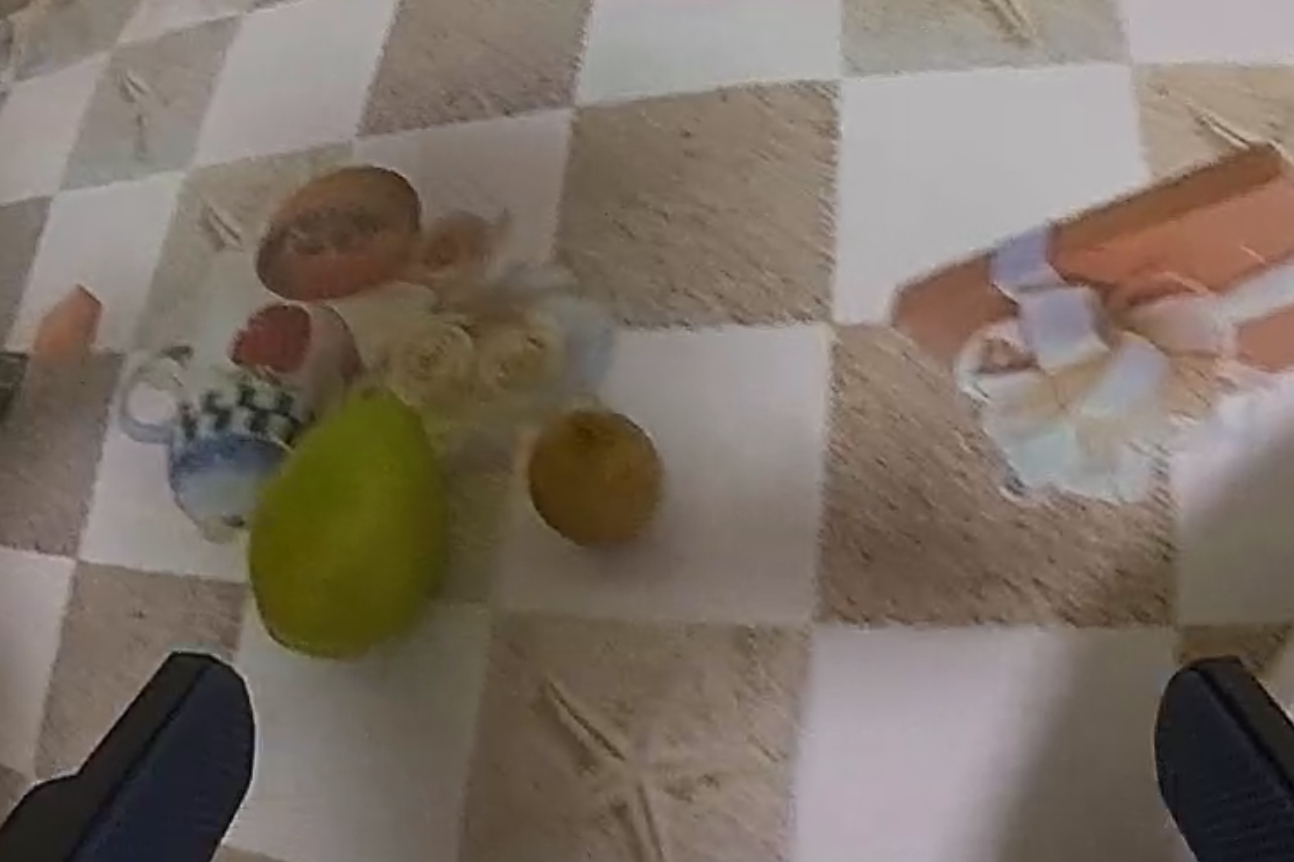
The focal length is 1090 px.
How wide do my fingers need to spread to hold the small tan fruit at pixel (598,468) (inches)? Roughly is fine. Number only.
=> 1
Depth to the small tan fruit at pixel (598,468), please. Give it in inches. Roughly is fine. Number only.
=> 8
